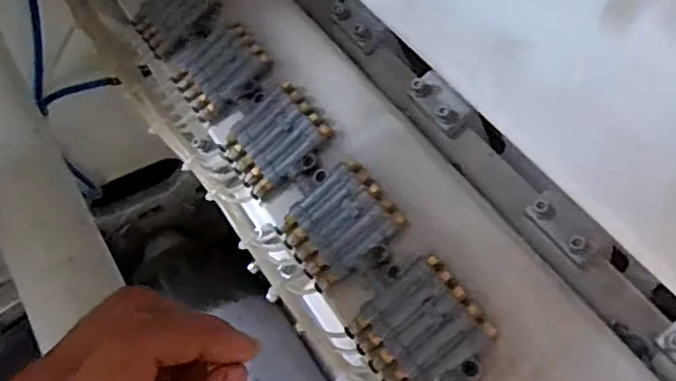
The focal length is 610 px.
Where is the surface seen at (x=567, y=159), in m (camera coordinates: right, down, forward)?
(0.077, -0.010, 0.207)

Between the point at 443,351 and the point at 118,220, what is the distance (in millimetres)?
918

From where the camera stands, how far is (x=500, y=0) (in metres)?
0.223

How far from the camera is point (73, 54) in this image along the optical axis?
87.3 cm

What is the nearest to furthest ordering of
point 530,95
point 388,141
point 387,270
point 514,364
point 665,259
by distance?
point 665,259 < point 530,95 < point 514,364 < point 387,270 < point 388,141

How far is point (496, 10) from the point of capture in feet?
0.735

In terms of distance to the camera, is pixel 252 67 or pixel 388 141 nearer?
pixel 388 141

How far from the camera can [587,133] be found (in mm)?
202

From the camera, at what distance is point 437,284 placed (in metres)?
0.448

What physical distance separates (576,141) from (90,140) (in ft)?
3.059

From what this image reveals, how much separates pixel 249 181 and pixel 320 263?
10.7 cm

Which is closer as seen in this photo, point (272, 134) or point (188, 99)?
point (272, 134)

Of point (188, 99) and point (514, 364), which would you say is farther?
point (188, 99)

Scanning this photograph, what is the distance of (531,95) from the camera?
0.214m

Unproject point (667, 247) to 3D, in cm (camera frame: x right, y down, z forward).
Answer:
(10.0, 1.7, 18.8)

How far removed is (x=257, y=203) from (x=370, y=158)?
0.371 feet

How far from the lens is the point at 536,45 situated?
0.213 metres

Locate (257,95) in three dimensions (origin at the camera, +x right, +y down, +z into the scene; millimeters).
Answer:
(-76, -90, 574)

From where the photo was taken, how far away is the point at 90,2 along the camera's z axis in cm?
73.7

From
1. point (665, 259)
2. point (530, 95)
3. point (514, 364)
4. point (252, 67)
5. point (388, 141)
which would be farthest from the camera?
point (252, 67)

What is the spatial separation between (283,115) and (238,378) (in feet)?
1.112

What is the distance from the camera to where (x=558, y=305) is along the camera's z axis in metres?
0.430

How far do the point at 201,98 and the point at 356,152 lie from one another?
0.189 metres
